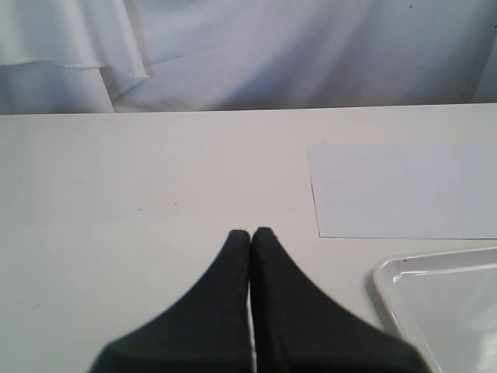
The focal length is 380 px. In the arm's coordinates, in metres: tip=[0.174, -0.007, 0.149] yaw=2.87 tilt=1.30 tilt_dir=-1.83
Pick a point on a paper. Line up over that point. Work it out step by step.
Paper: pixel (404, 190)
Where the gripper would land: below the image
Gap right in the image: about 0.192 m
Gap up in the image: about 0.302 m
Image right, in the arm's axes = (cos(yaw), sin(yaw)) = (cos(2.87), sin(2.87)) = (-0.963, 0.268)
Image up, in the arm's axes = (-sin(yaw), cos(yaw)) = (-0.268, -0.963)
Move = gap right * image right + gap up * image up = 0.192 * (-0.963, 0.268) + 0.302 * (-0.268, -0.963) = (-0.266, -0.239) m
Goal = tip + move = (0.174, -0.007) + (-0.266, -0.239) = (-0.092, -0.246) m
Distance to move = sqrt((-0.266)^2 + (-0.239)^2) = 0.358 m
Lined up to begin with (within 0.02 m)? 0.358 >= 0.02, so no
